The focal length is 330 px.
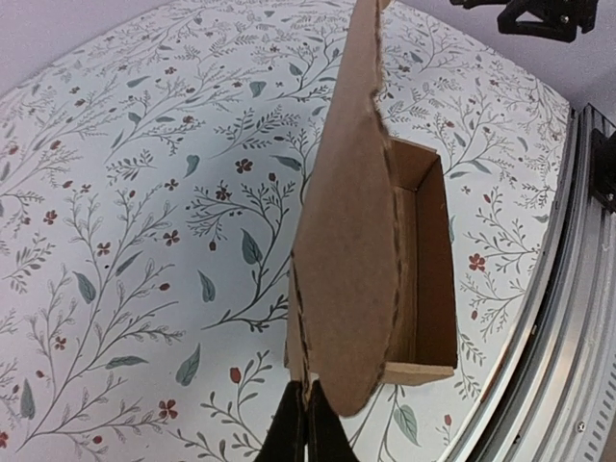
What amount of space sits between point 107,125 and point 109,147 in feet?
0.129

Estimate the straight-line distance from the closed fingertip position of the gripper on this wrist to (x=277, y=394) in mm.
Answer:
125

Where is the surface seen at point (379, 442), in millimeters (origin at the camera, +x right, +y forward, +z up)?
(51, 186, -147)

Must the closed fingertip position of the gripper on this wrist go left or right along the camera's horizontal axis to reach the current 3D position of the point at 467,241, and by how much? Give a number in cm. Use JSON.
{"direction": "right", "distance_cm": 14.7}

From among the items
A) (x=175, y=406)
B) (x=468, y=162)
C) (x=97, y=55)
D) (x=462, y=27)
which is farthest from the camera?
(x=462, y=27)

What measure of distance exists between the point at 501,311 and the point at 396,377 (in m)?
0.131

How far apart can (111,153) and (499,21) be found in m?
0.362

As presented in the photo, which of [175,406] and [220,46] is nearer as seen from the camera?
[175,406]

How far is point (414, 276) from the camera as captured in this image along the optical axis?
249 mm

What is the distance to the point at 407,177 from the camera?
0.278m

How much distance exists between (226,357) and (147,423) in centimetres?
7.6

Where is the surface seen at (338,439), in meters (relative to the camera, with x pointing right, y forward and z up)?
(0.008, 0.066, -0.050)

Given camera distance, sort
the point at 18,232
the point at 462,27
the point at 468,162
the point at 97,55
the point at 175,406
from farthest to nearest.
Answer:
the point at 462,27 → the point at 97,55 → the point at 468,162 → the point at 18,232 → the point at 175,406

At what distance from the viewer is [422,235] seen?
0.259m

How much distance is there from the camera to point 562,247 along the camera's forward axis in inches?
11.08

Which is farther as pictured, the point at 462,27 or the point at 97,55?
the point at 462,27

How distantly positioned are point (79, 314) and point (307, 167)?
23.5 centimetres

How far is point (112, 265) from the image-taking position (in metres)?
0.235

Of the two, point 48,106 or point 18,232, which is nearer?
point 18,232

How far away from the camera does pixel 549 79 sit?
48.1 centimetres

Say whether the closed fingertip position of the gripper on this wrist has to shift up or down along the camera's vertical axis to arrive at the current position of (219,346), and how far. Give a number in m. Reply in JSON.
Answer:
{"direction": "down", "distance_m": 0.031}

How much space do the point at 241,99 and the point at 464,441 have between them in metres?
0.387

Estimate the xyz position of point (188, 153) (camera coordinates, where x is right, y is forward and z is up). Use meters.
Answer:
(-0.113, 0.298, 0.070)

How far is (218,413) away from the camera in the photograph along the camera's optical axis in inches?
7.46

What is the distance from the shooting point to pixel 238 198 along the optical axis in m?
0.276

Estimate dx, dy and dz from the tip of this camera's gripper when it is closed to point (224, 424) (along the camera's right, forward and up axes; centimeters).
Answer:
(-5.3, 9.3, -7.9)

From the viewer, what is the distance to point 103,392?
185 millimetres
